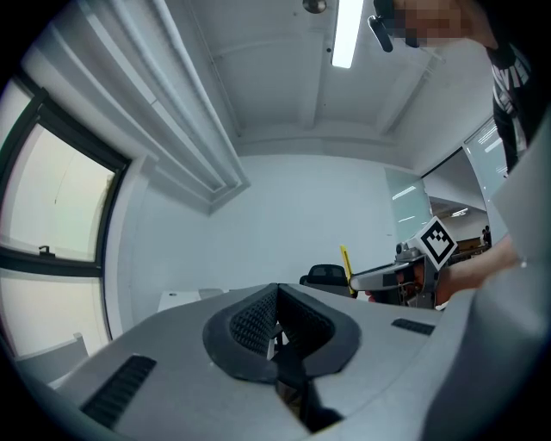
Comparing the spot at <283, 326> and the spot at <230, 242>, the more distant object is the spot at <230, 242>.
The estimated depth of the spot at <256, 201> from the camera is 157cm.
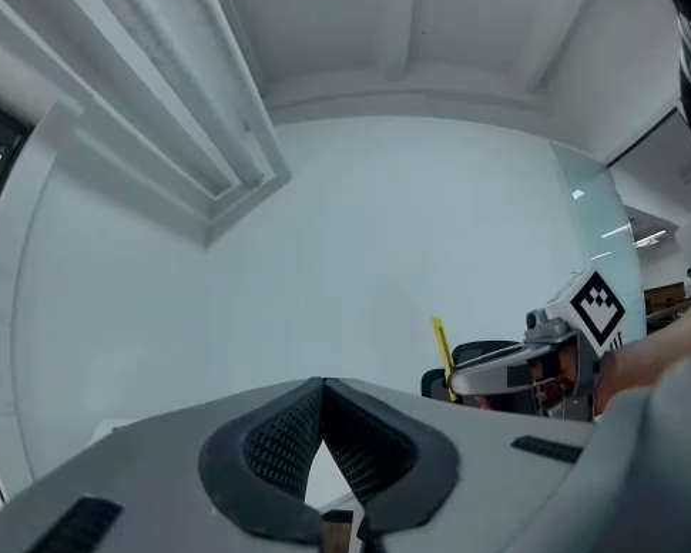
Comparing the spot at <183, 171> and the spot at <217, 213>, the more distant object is the spot at <217, 213>.
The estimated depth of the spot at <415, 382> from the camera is 95cm.
